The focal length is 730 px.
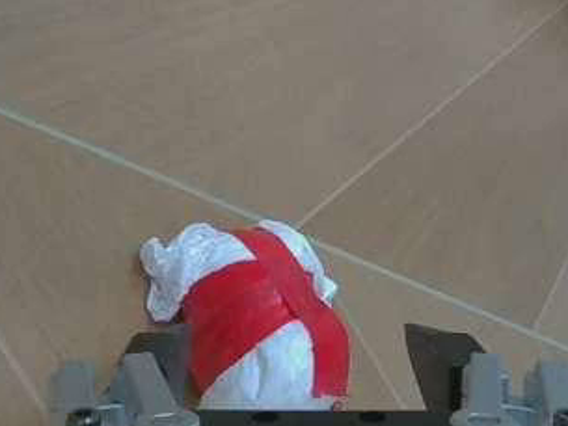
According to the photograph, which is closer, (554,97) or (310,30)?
(310,30)

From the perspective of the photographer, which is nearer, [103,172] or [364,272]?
[103,172]

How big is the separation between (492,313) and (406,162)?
0.322 feet

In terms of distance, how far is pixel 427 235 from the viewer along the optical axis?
0.398 metres

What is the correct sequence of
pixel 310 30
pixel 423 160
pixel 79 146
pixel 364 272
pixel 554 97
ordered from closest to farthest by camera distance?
pixel 79 146 → pixel 364 272 → pixel 310 30 → pixel 423 160 → pixel 554 97

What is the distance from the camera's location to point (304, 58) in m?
0.379

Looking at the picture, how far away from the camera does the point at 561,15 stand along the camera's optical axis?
2.350ft

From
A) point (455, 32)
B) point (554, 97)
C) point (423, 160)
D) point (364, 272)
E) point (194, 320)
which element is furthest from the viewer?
point (554, 97)

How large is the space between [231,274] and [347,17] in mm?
237

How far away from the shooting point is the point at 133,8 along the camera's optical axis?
0.304 meters

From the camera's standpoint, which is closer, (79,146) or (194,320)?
(194,320)

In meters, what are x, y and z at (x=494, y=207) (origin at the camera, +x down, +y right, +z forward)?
(-0.004, 0.133, 0.466)

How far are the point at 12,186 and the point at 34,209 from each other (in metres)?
0.010

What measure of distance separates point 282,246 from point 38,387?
0.299 feet

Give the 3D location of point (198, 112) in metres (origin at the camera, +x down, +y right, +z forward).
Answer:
(-0.043, -0.037, 0.309)

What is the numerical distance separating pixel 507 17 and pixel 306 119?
12.84 inches

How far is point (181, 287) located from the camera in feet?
0.799

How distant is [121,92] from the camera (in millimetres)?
284

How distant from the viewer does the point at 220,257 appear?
243 mm

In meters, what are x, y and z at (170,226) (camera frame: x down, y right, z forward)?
(0.005, -0.043, 0.277)

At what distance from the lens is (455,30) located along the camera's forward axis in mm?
525

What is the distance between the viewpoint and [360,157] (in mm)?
382

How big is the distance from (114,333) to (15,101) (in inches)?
3.42
